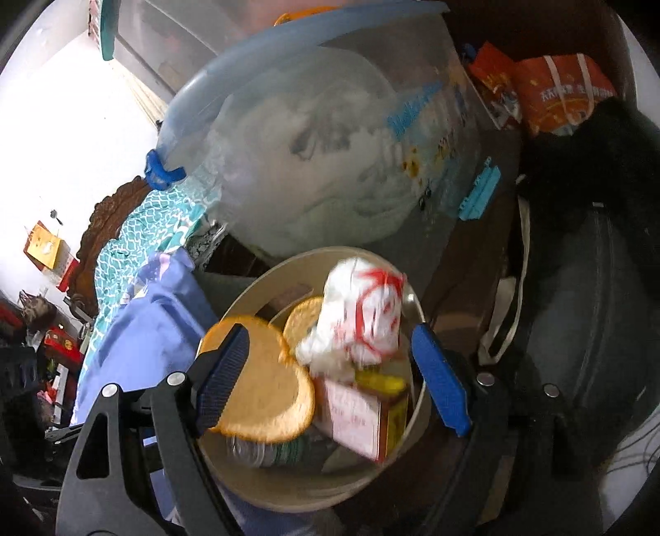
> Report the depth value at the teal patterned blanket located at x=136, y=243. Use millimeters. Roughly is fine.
1478 millimeters
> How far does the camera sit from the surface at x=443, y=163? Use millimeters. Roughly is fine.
320 millimeters
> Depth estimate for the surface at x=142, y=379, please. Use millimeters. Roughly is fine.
233 millimeters
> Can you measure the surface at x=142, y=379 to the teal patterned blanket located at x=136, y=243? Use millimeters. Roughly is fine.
1743 millimeters
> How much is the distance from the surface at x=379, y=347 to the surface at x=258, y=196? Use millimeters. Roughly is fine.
180 millimeters
